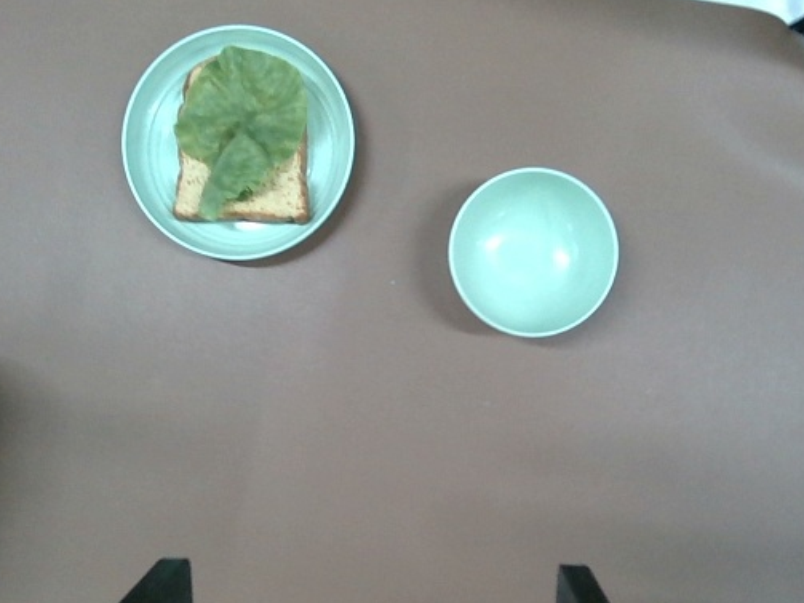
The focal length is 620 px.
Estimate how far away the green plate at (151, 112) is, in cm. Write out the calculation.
Physical size: about 19.8 cm
Opposite edges: (238, 26), (238, 259)
Size in the image = 259 - 26 = 233 px
Distance from the camera = focal length * physical size / size in the image = 620 * 19.8 / 233 = 52.7 cm
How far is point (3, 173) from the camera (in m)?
0.550
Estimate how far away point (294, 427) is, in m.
0.553
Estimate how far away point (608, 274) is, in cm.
49.9
